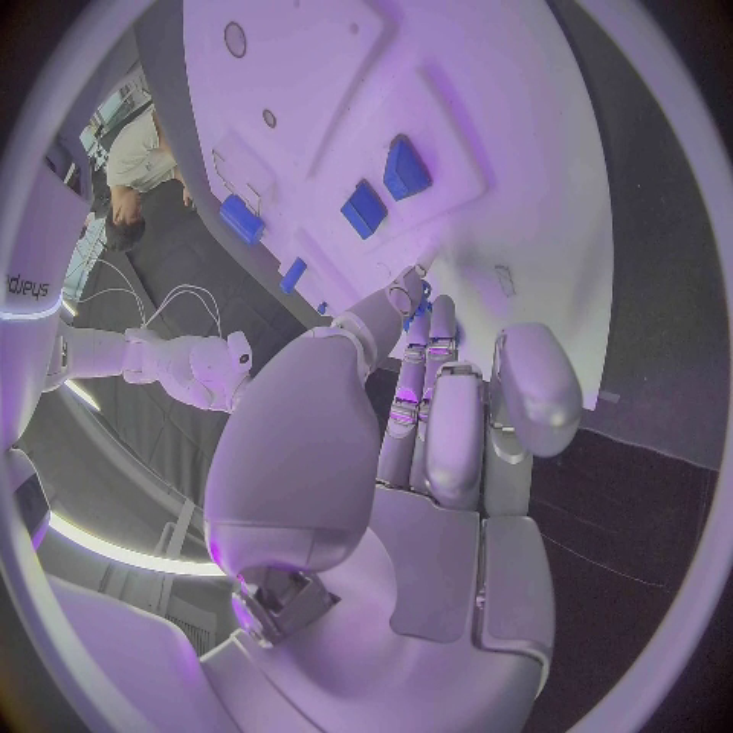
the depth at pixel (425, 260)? 12.4 centimeters
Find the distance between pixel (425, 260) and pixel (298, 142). 10.8 centimeters
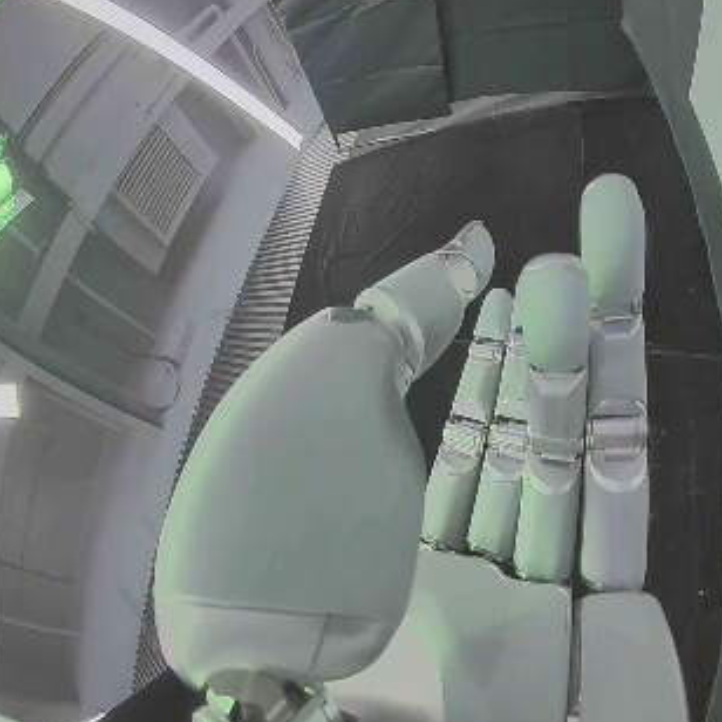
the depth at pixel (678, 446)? 43.9 centimeters
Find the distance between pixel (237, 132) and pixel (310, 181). 108.0 centimeters
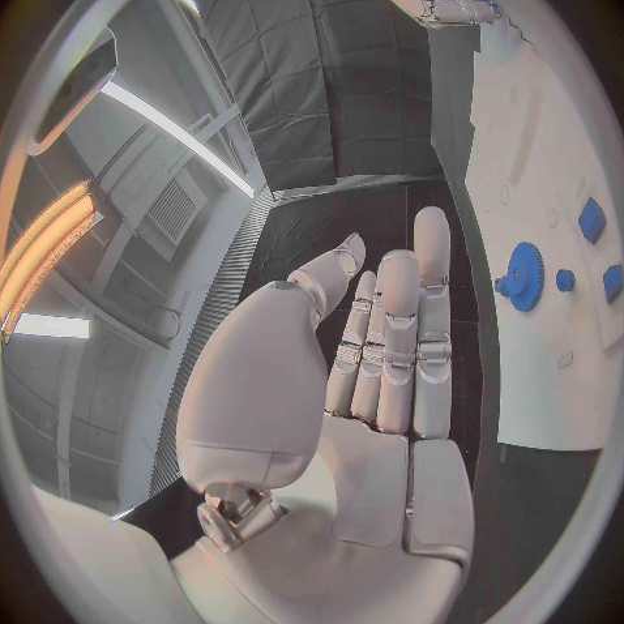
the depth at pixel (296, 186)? 124.5 centimeters
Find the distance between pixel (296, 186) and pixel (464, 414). 149.7 centimeters
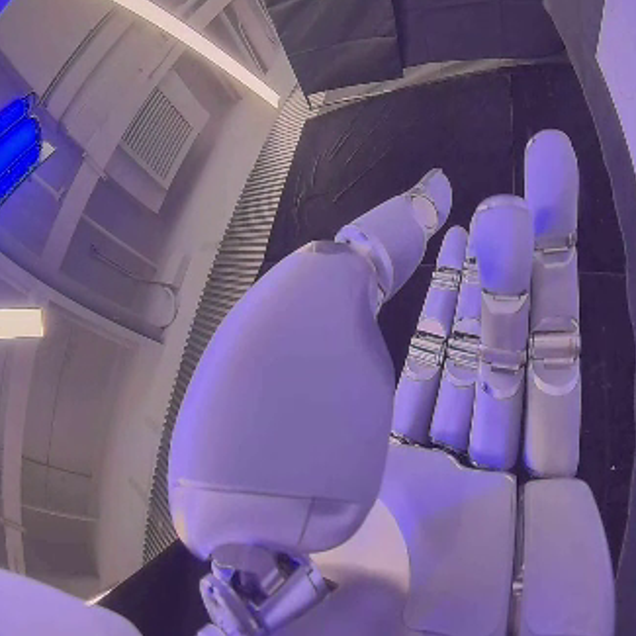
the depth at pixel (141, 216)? 162.6 centimeters
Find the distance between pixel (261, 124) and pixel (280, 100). 19.7 centimeters
